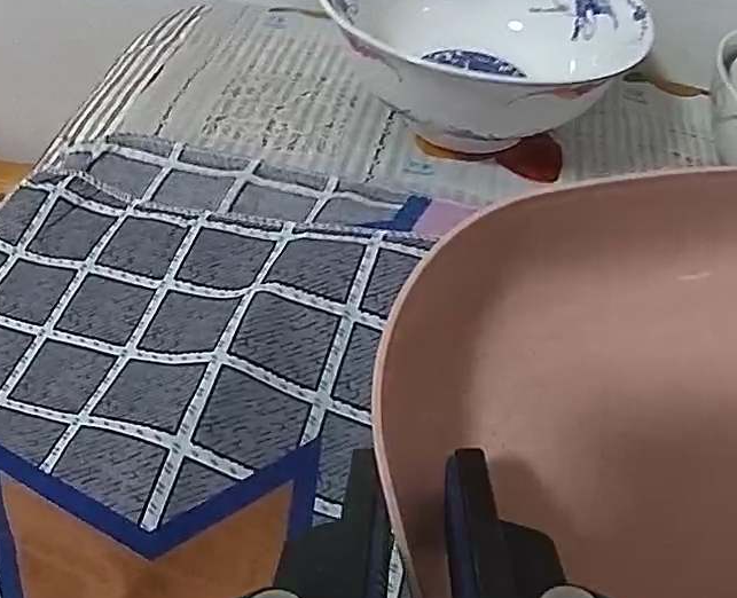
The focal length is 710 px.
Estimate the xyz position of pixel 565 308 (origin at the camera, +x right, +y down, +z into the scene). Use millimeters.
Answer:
(45, 2, 156)

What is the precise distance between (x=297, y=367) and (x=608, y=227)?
0.15 metres

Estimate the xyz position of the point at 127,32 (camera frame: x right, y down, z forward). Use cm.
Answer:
(-19.7, -21.3, 51.8)

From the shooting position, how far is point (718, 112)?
349 mm

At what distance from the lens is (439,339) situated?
0.477ft

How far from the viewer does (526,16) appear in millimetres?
412

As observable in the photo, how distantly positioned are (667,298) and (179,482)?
0.17 meters

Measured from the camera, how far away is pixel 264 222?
0.33 metres

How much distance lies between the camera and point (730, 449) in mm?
141

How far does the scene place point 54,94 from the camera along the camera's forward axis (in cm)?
57.9

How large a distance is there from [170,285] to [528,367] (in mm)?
194

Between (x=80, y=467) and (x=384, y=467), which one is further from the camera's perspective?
(x=80, y=467)

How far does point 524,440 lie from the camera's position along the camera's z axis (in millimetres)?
144

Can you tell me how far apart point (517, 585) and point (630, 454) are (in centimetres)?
7.1

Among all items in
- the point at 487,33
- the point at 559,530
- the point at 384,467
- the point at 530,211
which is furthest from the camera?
the point at 487,33

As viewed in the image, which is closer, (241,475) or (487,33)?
(241,475)

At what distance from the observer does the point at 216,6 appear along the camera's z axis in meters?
0.47

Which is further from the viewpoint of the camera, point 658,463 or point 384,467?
point 658,463

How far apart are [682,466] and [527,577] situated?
0.07 metres

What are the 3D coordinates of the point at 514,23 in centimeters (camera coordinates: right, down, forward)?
(9.0, -17.4, 41.6)

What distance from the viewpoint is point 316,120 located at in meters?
0.39

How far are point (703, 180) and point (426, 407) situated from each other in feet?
0.29

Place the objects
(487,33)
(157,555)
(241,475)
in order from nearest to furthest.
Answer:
(157,555) < (241,475) < (487,33)
